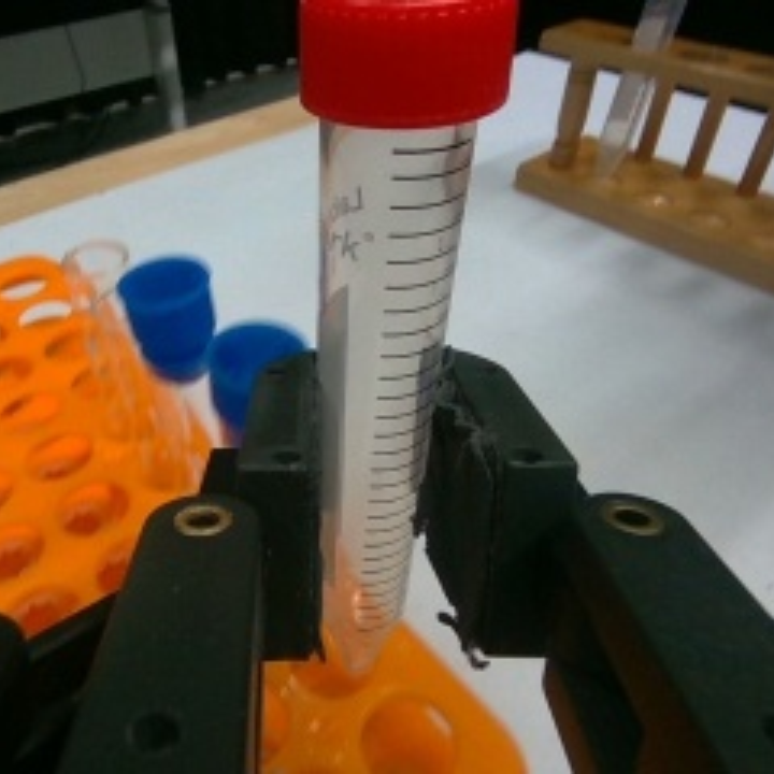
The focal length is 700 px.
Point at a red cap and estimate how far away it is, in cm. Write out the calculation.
Position in the image: (407, 59)
Edges: (301, 64), (511, 64)
Size in the image = 511 - 301 = 210 px
Real size ≈ 1.9 cm
Depth = focal length * real size / size in the image = 700 * 1.9 / 210 = 6.3 cm
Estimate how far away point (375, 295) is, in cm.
7.3
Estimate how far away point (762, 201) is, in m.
0.357
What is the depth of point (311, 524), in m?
0.078
